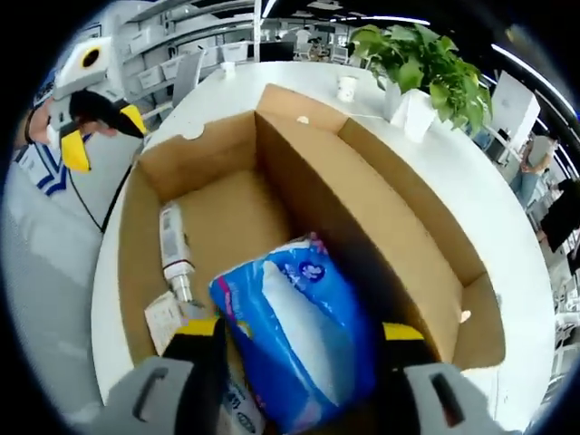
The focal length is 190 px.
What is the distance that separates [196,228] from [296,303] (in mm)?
149

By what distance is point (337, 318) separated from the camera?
0.339ft

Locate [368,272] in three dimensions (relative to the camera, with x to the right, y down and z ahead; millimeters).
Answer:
(44, 24, 112)

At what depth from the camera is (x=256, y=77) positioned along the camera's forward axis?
1.936 feet

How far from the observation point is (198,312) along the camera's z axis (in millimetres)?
127

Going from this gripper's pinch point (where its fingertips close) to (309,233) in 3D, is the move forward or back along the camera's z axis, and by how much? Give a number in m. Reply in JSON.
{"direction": "forward", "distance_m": 0.033}

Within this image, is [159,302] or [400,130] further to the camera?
[400,130]

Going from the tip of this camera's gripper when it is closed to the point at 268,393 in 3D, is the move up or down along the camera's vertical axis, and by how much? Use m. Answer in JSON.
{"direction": "down", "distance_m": 0.042}

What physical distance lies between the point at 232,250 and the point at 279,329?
0.356 ft

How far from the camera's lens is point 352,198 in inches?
4.91

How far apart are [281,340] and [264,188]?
18.2 cm

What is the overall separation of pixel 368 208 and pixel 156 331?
0.166m

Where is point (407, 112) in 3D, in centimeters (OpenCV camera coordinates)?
(25.9, -28.6, 33.3)

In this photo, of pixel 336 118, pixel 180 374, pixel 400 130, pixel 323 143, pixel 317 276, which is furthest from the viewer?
pixel 400 130

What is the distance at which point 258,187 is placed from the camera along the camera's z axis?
23.2 centimetres

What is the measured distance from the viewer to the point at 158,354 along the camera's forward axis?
0.078m

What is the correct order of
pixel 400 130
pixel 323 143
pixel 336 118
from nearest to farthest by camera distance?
pixel 323 143 → pixel 336 118 → pixel 400 130

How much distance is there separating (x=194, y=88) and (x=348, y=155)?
31.88 inches

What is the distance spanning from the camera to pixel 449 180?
0.293m

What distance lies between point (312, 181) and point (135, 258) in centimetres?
15.0

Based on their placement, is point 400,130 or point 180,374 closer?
point 180,374

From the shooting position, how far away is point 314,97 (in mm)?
442

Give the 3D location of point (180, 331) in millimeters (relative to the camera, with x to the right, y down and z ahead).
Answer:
(-63, 53, 79)

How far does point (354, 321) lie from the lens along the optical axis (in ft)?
0.342

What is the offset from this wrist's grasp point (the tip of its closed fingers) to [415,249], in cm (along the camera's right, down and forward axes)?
(8.1, -4.2, 0.3)

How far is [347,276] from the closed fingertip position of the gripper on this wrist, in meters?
0.035

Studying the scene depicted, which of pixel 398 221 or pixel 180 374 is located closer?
pixel 180 374
